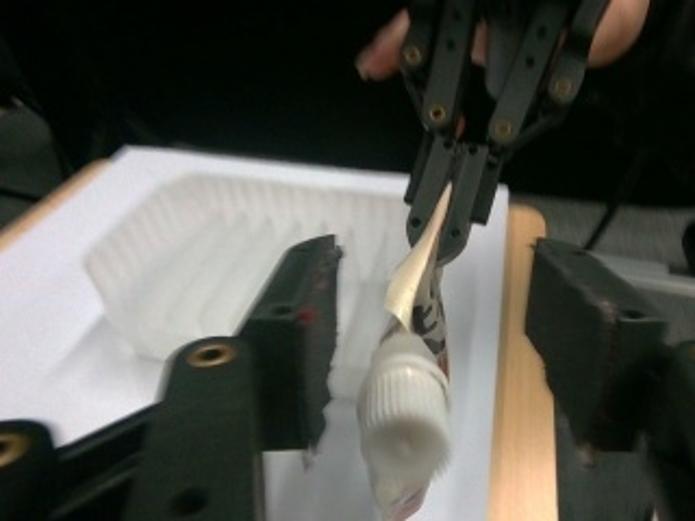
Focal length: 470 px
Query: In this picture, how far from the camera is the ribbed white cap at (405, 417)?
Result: Approx. 9 centimeters
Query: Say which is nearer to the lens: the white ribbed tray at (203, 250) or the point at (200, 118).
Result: The white ribbed tray at (203, 250)
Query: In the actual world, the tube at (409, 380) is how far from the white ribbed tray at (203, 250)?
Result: Approx. 34 centimeters
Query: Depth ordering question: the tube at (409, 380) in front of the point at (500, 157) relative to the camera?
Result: Yes
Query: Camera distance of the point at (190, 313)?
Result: Approx. 34 centimeters
